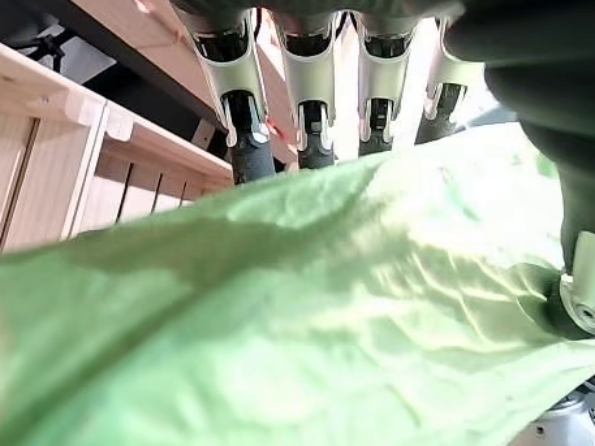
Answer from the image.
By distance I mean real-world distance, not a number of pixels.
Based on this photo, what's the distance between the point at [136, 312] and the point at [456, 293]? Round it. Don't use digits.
eight centimetres
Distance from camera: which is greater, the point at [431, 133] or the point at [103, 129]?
the point at [103, 129]
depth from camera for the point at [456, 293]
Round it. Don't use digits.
eleven centimetres
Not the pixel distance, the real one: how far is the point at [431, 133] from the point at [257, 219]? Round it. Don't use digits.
eight centimetres
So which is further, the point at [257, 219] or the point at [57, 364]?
the point at [257, 219]
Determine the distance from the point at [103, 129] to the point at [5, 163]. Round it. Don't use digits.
eleven centimetres
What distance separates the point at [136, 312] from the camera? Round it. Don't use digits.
nine centimetres
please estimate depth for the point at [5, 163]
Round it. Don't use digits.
forty-eight centimetres
